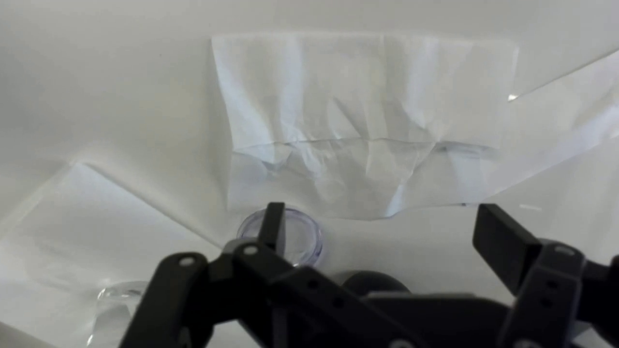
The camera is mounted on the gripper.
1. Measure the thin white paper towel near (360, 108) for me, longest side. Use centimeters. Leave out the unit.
22.4
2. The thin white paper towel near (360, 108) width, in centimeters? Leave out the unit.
15.9
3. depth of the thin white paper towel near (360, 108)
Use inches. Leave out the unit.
11.1
